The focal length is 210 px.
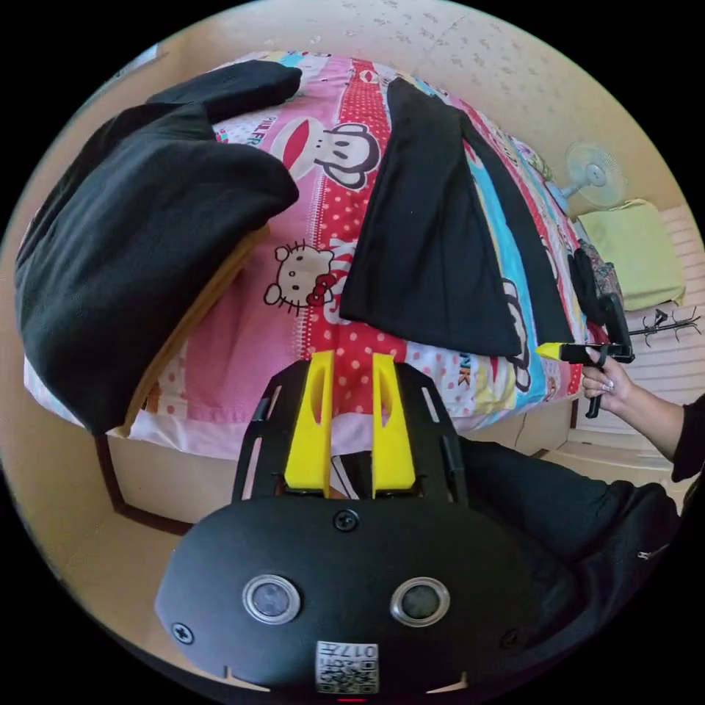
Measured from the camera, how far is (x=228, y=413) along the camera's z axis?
0.209 metres

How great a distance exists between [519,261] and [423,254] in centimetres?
41.1

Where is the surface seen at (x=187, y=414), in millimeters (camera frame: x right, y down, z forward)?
(-197, 63, 190)

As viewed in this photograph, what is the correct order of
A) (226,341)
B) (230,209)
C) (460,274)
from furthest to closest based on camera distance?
(460,274), (226,341), (230,209)

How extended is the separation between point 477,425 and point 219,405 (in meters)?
0.399

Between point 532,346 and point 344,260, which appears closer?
point 344,260

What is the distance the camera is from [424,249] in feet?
0.961

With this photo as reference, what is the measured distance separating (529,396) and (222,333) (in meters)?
0.561

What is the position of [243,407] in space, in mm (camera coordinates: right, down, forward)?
(-129, 54, 214)

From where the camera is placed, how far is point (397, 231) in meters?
0.282

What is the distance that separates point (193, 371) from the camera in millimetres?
193

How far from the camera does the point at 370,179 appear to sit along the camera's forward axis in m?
0.293

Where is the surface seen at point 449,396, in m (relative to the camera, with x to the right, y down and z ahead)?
(0.135, 0.051, 0.279)

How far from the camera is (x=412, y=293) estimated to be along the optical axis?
28.1 centimetres

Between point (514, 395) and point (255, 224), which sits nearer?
point (255, 224)

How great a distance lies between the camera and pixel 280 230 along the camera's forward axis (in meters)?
0.244

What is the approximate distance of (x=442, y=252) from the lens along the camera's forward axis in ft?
1.000

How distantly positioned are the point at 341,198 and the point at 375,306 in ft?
0.651

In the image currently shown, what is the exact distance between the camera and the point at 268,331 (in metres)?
0.226

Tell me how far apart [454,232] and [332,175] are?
0.800 feet

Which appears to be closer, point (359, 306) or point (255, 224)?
point (255, 224)

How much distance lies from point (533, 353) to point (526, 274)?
0.805ft

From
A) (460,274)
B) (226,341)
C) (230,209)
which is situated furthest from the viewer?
(460,274)
